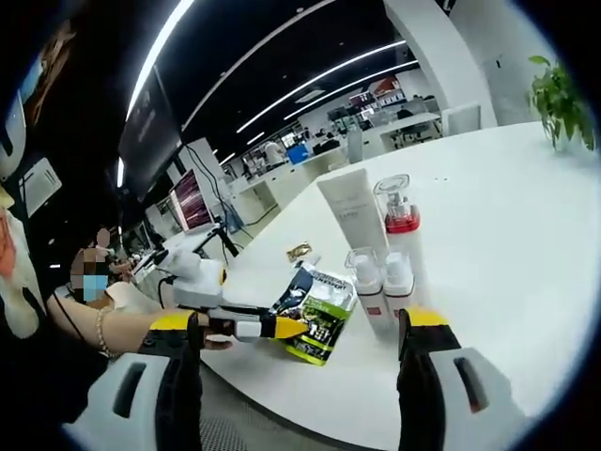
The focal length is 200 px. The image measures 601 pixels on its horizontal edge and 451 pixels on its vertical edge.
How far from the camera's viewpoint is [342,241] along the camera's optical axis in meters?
0.47

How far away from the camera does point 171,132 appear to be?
1.592 feet

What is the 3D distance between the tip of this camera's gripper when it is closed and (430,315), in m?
0.08

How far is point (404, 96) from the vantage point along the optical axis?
4518mm

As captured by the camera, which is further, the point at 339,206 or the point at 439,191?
the point at 439,191

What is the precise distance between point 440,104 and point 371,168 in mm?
2485

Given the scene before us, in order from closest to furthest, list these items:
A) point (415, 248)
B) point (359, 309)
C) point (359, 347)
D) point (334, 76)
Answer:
point (415, 248) → point (359, 347) → point (359, 309) → point (334, 76)

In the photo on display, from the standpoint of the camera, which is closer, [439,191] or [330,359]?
[330,359]

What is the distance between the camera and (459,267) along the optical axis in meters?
0.22

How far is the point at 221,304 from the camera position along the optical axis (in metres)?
0.26

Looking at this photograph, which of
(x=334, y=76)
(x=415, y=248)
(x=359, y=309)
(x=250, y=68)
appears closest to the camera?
(x=415, y=248)

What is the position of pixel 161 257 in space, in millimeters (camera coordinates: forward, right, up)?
(749, -621, -146)

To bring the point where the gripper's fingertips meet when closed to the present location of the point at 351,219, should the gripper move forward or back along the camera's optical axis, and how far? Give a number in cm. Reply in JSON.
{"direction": "forward", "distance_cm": 9.4}

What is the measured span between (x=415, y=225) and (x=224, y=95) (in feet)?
14.36

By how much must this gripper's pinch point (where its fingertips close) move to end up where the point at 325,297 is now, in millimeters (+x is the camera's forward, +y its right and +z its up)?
(163, 31, -54)

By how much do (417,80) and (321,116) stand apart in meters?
3.40

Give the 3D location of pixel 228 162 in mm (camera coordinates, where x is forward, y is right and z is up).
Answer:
(5304, -1996, 1854)

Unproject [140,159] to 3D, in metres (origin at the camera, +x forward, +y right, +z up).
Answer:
(0.631, -0.689, 0.293)

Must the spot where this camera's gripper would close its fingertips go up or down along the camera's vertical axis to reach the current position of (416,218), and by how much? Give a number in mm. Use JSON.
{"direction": "up", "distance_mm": 63}

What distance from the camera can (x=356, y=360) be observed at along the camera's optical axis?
0.20m

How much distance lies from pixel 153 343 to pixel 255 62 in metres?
3.90

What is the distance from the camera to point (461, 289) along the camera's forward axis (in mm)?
189

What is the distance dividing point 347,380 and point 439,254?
23.8 centimetres

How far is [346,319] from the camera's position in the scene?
0.855 feet

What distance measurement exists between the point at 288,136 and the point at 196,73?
11.980 feet

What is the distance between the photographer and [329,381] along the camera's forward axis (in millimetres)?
185

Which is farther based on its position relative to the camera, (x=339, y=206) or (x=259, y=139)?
(x=259, y=139)
